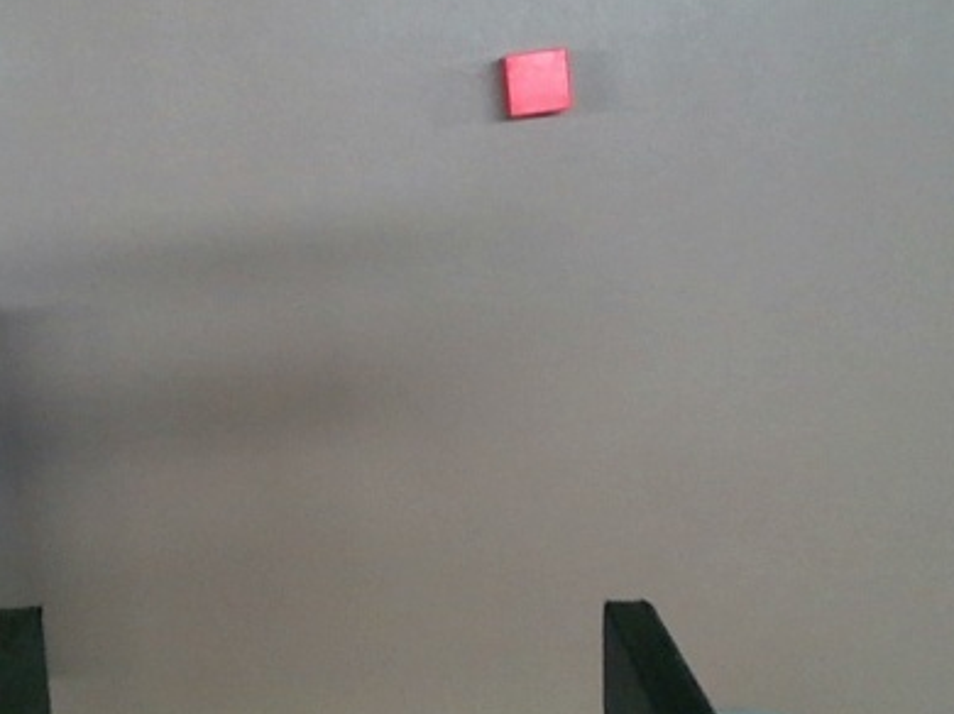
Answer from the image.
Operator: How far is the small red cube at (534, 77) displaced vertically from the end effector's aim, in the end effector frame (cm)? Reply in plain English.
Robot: A correction of 13.0 cm up.
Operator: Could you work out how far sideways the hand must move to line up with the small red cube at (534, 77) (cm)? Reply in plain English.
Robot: Close to 9.7 cm right.
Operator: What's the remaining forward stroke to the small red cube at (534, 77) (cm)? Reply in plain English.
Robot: Approximately 39.0 cm.
